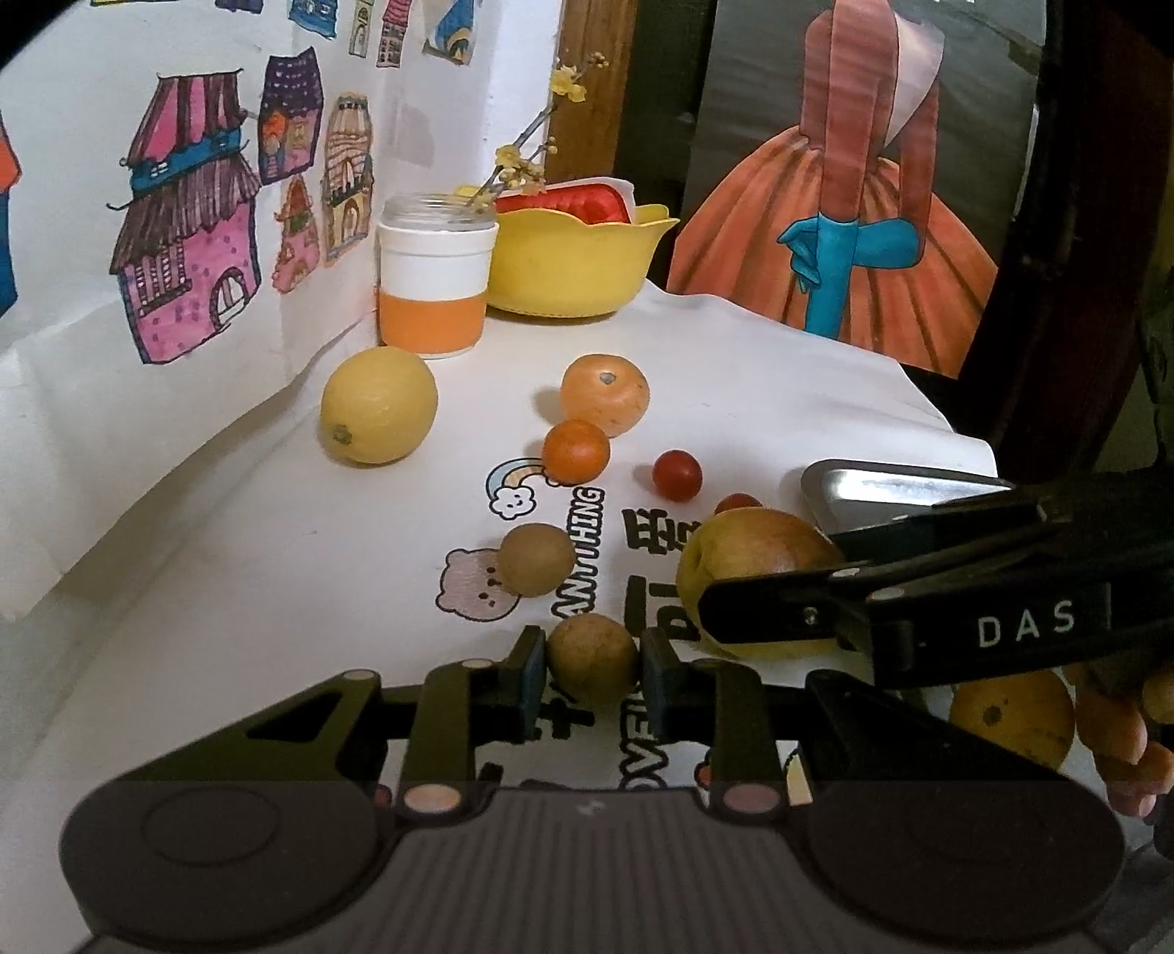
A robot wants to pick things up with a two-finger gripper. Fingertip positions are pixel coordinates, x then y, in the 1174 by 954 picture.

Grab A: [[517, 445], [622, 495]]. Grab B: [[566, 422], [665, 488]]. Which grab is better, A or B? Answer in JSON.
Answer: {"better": "A", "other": "slips"}

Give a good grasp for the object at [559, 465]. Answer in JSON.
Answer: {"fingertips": [[535, 429], [624, 504]]}

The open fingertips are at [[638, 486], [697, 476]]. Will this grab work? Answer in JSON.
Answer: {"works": true}

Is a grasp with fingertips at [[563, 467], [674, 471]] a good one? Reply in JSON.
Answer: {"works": false, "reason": "finger_hits_object"}

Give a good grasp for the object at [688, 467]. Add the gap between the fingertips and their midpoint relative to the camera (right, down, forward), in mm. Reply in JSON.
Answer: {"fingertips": [[624, 476], [722, 498]], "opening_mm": 49, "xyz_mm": [41, -10, 264]}

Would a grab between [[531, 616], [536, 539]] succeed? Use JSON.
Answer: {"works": true}

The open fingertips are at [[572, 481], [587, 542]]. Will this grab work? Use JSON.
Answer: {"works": false, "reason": "misses"}

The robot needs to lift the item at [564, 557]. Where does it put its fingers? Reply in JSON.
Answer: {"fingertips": [[471, 538], [602, 613]]}

